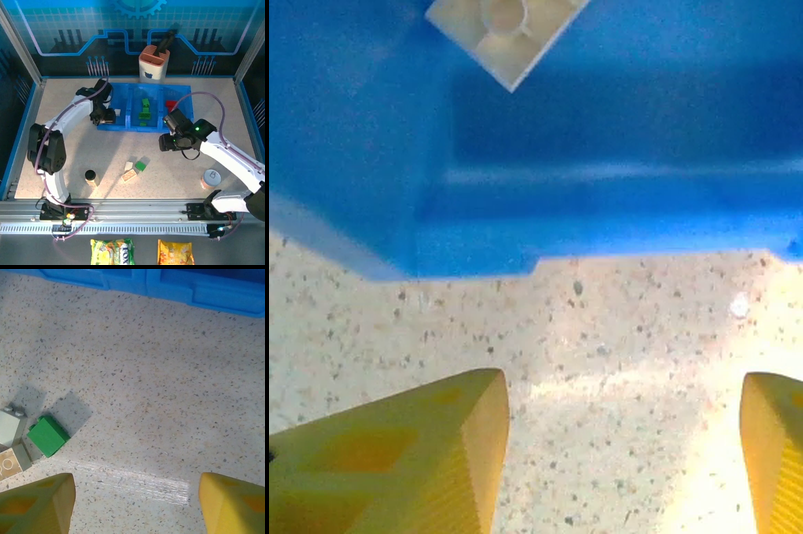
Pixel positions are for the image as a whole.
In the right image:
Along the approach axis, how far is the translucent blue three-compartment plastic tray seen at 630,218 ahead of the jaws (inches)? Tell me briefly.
Estimated 2.2 inches.
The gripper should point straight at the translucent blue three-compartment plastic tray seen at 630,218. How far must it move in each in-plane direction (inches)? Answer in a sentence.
Shift it 0.1 inches to the right and 0.2 inches up.
